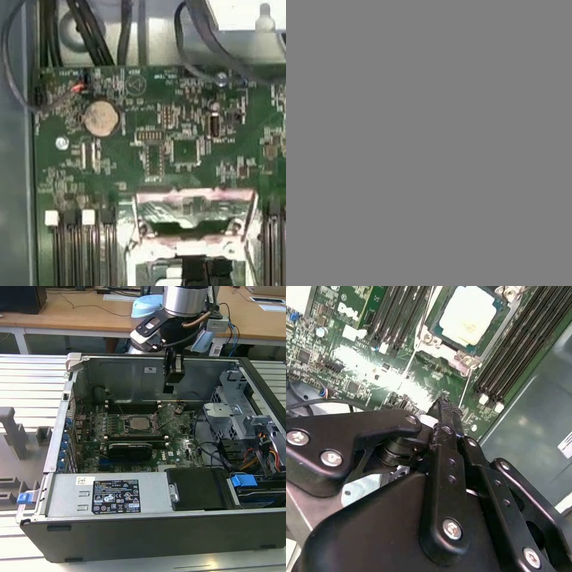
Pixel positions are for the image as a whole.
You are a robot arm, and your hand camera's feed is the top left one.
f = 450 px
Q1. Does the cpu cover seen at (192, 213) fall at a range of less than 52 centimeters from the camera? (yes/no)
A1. yes

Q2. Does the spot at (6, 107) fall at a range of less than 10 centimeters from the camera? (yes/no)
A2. no

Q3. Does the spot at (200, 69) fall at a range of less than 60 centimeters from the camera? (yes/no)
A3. yes

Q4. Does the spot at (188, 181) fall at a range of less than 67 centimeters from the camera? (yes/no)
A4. yes

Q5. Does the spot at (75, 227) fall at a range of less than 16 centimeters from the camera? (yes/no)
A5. no

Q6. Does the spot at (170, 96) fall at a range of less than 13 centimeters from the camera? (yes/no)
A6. no

